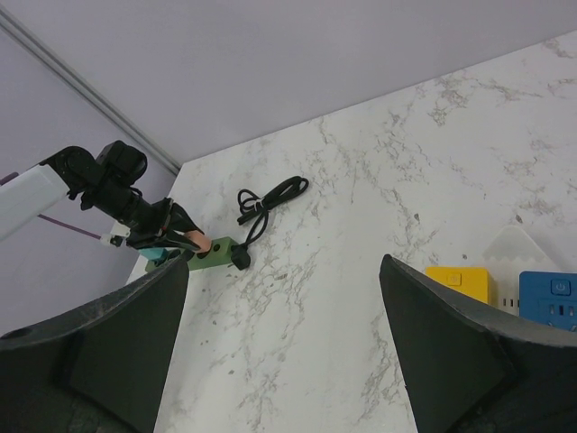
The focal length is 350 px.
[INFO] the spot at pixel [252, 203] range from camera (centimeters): 75.5
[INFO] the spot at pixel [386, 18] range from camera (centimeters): 60.1
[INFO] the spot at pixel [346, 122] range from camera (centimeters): 74.0
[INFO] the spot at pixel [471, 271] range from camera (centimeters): 33.8
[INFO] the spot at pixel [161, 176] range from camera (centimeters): 105.8
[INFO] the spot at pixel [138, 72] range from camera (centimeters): 81.1
